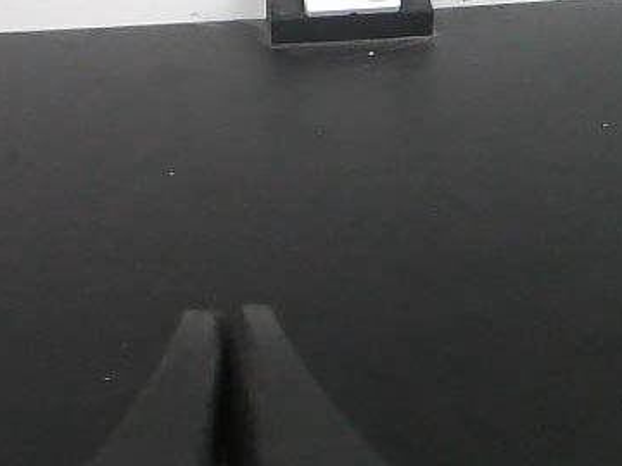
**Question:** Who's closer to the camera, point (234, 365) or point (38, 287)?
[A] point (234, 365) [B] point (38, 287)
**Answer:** [A]

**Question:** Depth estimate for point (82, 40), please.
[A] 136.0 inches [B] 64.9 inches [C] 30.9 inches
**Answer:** [C]

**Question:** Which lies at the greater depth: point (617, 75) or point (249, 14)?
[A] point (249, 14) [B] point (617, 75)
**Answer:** [A]

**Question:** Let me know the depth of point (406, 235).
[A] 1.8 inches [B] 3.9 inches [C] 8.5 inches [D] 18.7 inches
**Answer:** [D]

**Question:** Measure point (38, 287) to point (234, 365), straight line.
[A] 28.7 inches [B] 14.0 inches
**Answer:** [B]

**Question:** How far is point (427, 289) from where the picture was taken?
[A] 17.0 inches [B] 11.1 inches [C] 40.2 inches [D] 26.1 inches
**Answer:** [A]

